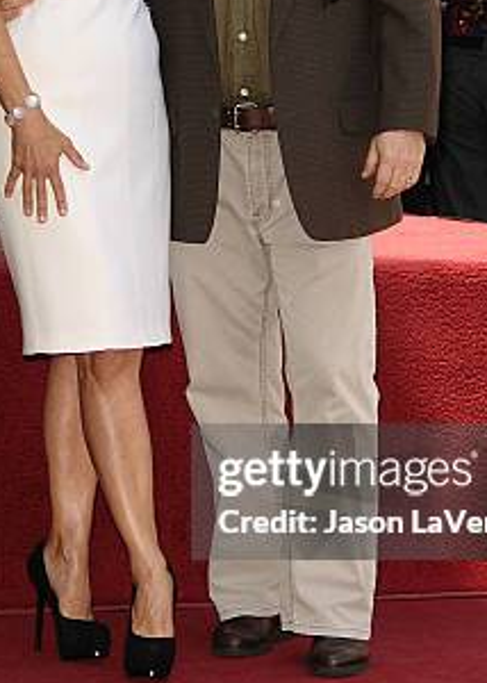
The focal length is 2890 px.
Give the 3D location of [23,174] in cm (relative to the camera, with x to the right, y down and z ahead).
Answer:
(-39, -30, 516)

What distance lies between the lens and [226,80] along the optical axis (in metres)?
5.35

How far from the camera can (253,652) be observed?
18.4 ft

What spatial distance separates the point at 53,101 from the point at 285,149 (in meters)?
0.43

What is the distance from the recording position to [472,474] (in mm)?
6285

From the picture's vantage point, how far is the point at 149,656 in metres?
5.35

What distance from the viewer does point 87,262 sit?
5188 mm

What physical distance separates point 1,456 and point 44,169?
1021 millimetres

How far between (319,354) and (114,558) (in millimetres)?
880

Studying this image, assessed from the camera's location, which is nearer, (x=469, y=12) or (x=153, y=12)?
(x=153, y=12)

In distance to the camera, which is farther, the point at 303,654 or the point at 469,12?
the point at 469,12

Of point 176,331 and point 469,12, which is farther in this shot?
point 469,12

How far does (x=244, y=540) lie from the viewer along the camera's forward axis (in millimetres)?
5685

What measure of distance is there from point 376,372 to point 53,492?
3.20ft

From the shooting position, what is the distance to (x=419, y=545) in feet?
20.6

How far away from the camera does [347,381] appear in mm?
5440

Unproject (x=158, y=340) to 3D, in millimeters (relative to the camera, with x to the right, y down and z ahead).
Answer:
(-156, -2, 5281)

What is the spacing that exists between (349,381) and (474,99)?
9.05 ft

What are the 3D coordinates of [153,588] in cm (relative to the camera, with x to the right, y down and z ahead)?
(-16, 45, 533)

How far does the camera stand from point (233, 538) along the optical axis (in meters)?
5.69

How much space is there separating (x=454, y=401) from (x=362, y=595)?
841mm
